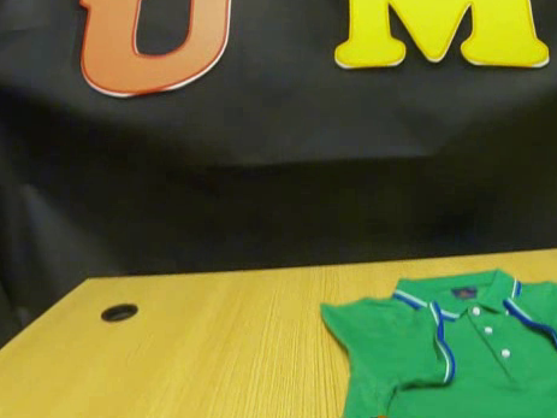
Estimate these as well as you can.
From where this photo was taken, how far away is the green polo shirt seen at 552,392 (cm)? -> 21.0 cm
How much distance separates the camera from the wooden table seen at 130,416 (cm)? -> 25.4 cm
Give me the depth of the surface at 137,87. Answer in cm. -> 62.3 cm
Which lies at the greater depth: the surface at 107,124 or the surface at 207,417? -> the surface at 107,124
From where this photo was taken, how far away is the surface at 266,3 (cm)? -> 58.6 cm
